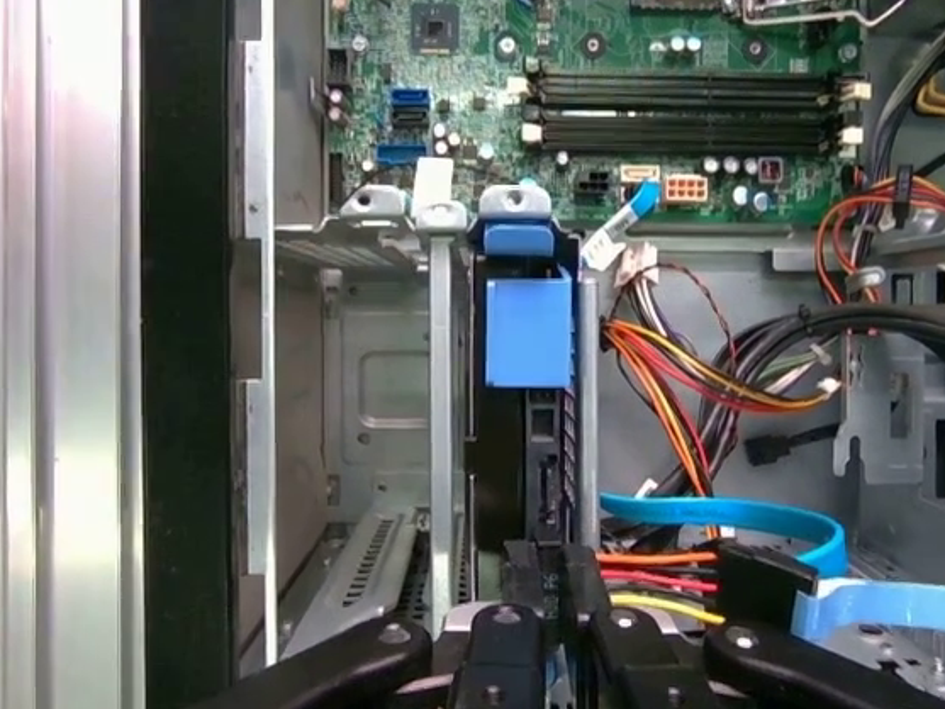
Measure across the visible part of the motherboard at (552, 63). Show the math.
Actual size ≈ 24.2 cm
Edges: (328, 63), (859, 63)
Size in pixels = 859 − 328 = 531 px
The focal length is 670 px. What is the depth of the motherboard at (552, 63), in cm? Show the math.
Depth = focal length × actual size ÷ size in pixels = 670 × 24.2 ÷ 531 = 30.5 cm
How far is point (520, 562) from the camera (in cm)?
14.4
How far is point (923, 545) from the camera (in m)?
0.267
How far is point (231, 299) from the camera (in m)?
0.146
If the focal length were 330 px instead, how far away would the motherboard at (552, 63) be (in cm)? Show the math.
Depth = focal length × actual size ÷ size in pixels = 330 × 24.2 ÷ 531 = 15.0 cm
